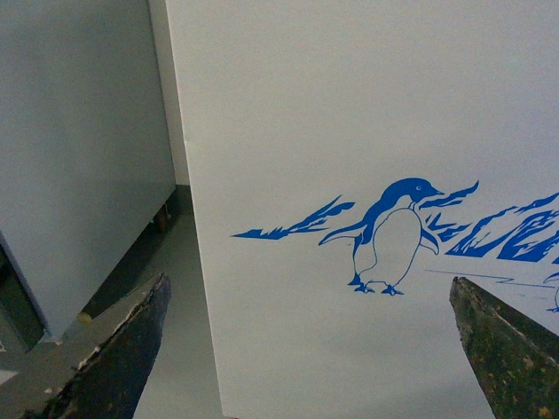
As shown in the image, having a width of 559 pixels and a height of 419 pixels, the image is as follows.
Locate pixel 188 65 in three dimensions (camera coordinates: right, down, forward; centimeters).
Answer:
(-6.9, -11.0, 26.9)

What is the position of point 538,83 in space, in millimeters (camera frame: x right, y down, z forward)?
(179, -87, 245)

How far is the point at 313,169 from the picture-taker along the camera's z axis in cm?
30.1

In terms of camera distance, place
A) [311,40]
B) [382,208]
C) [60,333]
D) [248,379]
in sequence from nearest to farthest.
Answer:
[311,40] < [382,208] < [248,379] < [60,333]

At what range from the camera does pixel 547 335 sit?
0.075 meters

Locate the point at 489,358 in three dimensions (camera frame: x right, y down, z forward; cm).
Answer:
(5.1, 3.6, 8.4)

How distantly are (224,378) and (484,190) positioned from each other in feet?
1.321

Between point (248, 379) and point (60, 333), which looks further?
point (60, 333)

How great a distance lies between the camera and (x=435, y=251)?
1.079ft

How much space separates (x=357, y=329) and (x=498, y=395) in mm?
332

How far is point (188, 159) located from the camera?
12.30 inches

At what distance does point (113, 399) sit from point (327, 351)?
0.388 metres

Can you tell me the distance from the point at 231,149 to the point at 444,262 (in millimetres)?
225

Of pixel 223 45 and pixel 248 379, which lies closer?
pixel 223 45

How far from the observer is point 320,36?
0.808 feet

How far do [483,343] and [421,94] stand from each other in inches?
8.40

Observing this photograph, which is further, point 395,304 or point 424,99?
point 395,304

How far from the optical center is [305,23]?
0.243 metres

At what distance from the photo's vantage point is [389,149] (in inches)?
11.09

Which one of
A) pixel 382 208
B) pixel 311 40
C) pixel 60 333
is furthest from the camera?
pixel 60 333

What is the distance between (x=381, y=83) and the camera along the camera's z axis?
0.257m

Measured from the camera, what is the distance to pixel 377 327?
1.285 ft

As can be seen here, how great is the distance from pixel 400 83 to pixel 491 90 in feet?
0.208
